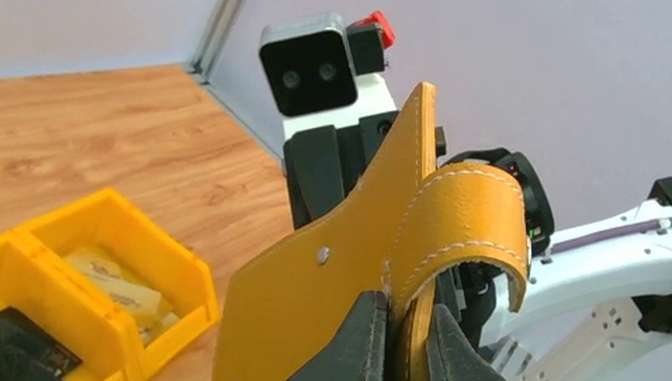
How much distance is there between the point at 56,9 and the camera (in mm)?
860

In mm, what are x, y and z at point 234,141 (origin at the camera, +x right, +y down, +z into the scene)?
(-158, -77, 1004)

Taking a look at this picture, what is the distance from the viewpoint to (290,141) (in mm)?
287

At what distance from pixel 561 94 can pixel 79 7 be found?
0.668m

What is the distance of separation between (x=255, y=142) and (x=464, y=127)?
344 mm

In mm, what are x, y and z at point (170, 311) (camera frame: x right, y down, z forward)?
(-179, 133, 685)

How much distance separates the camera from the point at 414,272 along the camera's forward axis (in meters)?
0.114

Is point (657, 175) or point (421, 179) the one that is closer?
point (421, 179)

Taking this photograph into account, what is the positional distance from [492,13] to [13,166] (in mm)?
643

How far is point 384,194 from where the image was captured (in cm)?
15.4

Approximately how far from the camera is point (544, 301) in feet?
1.349

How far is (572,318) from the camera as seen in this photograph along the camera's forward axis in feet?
2.955

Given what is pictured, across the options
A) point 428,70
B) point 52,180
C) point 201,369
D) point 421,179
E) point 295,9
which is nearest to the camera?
point 421,179

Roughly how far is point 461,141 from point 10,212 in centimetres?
59.9

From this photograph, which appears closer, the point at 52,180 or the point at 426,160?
the point at 426,160

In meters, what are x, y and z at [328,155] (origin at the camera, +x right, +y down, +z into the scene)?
(-0.003, -0.015, 0.276)

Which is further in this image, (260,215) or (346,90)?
(260,215)

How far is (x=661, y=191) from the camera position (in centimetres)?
45.4

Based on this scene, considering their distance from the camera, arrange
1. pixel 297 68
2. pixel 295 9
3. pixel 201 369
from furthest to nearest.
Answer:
1. pixel 295 9
2. pixel 201 369
3. pixel 297 68

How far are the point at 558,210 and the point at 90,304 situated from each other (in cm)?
63.1

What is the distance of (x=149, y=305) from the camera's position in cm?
67.2

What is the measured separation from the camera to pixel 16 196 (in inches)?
28.47

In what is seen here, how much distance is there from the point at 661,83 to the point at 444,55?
310mm
